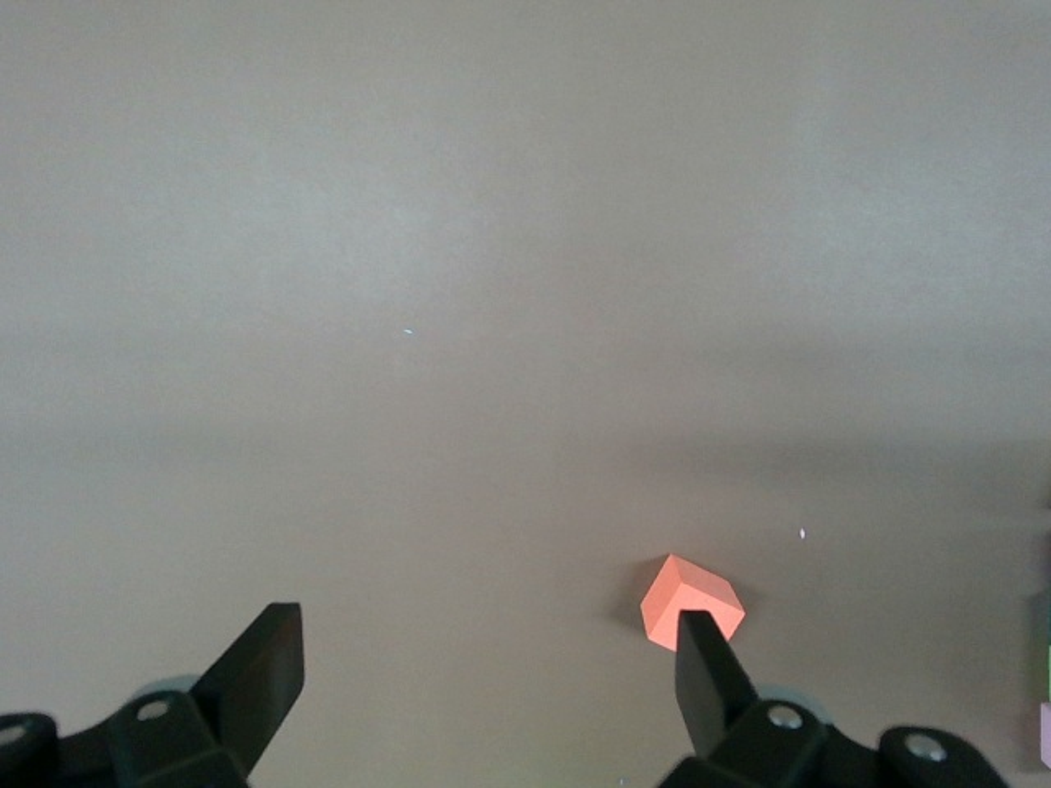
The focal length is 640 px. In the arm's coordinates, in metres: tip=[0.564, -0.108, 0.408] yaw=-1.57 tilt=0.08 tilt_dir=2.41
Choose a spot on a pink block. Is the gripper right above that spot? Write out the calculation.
Pink block: at (683, 586)
Where the gripper would land: (545, 401)
Offset right in the image: about 0.117 m
Offset up in the image: about -0.153 m
Image right, in the arm's axes = (cos(yaw), sin(yaw)) = (cos(-1.57), sin(-1.57)) = (0.001, -1.000)
Image up, in the arm's axes = (-sin(yaw), cos(yaw)) = (1.000, 0.001)
Move = offset right * image right + offset up * image up = 0.117 * (0.001, -1.000) + (-0.153) * (1.000, 0.001) = (-0.153, -0.117) m
Target = tip + move = (0.564, -0.108) + (-0.153, -0.117) = (0.411, -0.225) m
Distance to move = sqrt((-0.153)^2 + (-0.117)^2) = 0.193 m
Lined up (within 0.02 m)? 0.193 >= 0.02, so no
